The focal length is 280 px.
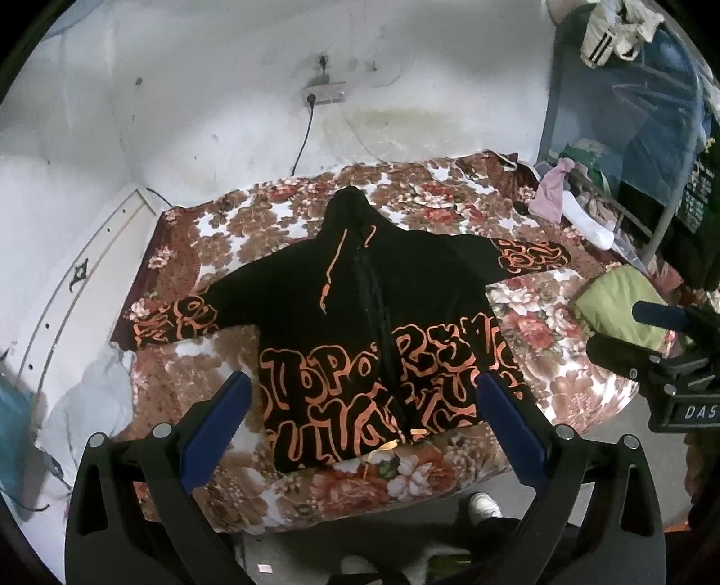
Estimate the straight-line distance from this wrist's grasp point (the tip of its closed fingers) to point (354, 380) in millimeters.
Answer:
449

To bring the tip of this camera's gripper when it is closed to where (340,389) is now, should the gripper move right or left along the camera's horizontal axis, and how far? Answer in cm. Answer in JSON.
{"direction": "left", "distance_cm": 4.7}

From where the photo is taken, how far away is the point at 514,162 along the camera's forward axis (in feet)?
3.871

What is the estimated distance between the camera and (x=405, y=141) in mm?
1152

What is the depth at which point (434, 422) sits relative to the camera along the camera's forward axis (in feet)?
1.536

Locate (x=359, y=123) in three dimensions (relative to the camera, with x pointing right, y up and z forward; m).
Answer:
(-0.021, 0.769, 1.055)

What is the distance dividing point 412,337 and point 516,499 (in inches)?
33.71

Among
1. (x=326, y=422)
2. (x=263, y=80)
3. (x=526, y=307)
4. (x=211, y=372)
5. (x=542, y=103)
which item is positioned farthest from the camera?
(x=542, y=103)

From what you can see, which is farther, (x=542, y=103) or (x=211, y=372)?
(x=542, y=103)

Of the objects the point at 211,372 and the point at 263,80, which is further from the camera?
the point at 263,80

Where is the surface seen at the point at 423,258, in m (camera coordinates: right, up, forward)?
(0.178, 0.117, 0.818)

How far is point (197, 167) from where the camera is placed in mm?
1019

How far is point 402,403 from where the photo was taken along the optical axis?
51.4 centimetres

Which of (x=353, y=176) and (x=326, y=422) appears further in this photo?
(x=353, y=176)

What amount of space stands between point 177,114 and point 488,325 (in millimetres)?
1436

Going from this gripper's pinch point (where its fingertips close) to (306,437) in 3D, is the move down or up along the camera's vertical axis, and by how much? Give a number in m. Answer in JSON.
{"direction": "down", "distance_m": 0.226}

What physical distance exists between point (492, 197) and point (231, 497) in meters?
1.398

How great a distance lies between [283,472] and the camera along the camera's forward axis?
1.374ft

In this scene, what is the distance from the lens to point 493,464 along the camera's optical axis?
1.418 ft

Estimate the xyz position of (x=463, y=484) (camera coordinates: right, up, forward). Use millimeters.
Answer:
(197, -374, 432)

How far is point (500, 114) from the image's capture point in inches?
42.13

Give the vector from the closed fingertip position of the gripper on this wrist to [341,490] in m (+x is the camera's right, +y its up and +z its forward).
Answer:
(-0.040, -0.308, 0.271)

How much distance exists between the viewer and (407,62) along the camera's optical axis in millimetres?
860

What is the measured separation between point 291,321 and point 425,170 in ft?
3.092

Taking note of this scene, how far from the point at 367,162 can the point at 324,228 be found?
496 mm

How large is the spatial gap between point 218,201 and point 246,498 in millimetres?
1182

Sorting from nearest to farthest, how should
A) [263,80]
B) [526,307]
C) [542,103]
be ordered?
[526,307]
[263,80]
[542,103]
